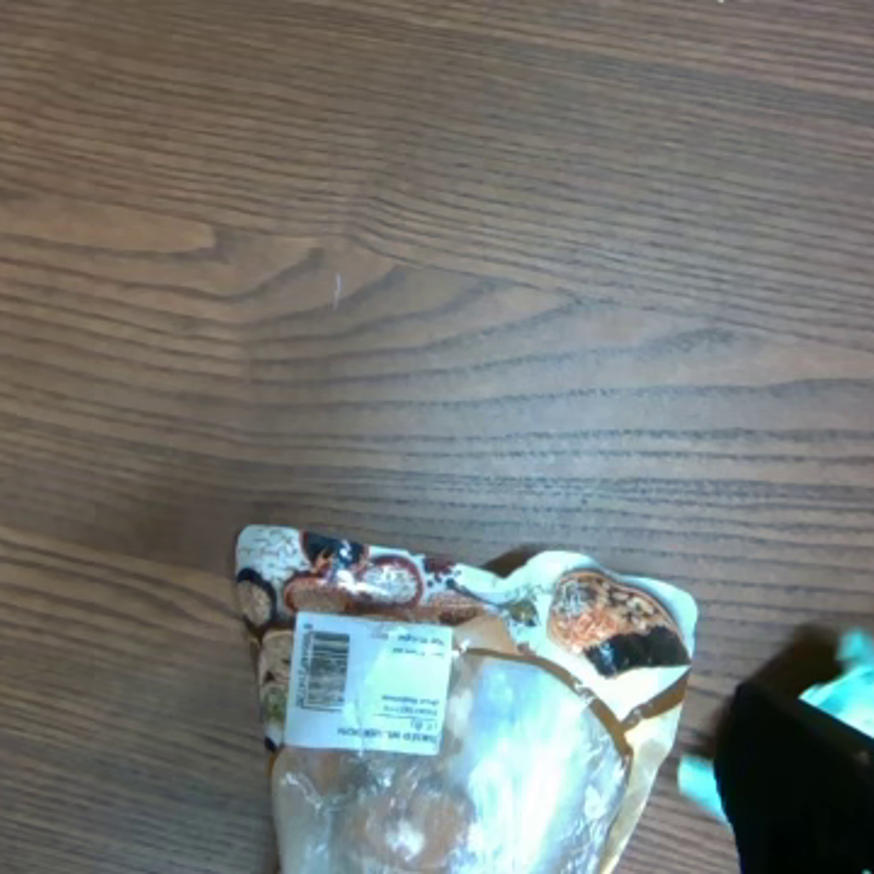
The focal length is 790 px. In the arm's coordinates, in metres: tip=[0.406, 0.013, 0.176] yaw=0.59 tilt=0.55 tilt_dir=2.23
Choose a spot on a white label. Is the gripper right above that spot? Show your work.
White label: at (367, 666)
Going straight down, the gripper lands at: (348, 590)
Offset right in the picture ≈ 0.007 m
Offset up in the picture ≈ -0.022 m
Picture right, in the arm's axes = (cos(yaw), sin(yaw)) = (cos(0.59), sin(0.59)) = (0.831, 0.556)
Picture up, in the arm's axes = (-sin(yaw), cos(yaw)) = (-0.556, 0.831)
Move = offset right · picture right + offset up · picture up = 0.007 · (0.831, 0.556) + (-0.022) · (-0.556, 0.831) = (0.018, -0.014) m
Goal = tip + move = (0.406, 0.013) + (0.018, -0.014) = (0.424, -0.001) m
Distance to move = √(0.018² + (-0.014)²) = 0.023 m
Lined up (within 0.02 m)? 0.023 ≥ 0.02, so no
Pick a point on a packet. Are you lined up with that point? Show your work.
Packet: at (469, 690)
Going straight down, the gripper lands at: (348, 590)
Offset right in the picture ≈ 0.039 m
Offset up in the picture ≈ -0.031 m
Picture right, in the arm's axes = (cos(yaw), sin(yaw)) = (cos(0.59), sin(0.59)) = (0.831, 0.556)
Picture up, in the arm's axes = (-sin(yaw), cos(yaw)) = (-0.556, 0.831)
Move = offset right · picture right + offset up · picture up = 0.039 · (0.831, 0.556) + (-0.031) · (-0.556, 0.831) = (0.050, -0.004) m
Goal = tip + move = (0.406, 0.013) + (0.050, -0.004) = (0.456, 0.009) m
Distance to move = √(0.050² + (-0.004)²) = 0.050 m
Lined up (within 0.02 m)? 0.050 ≥ 0.02, so no
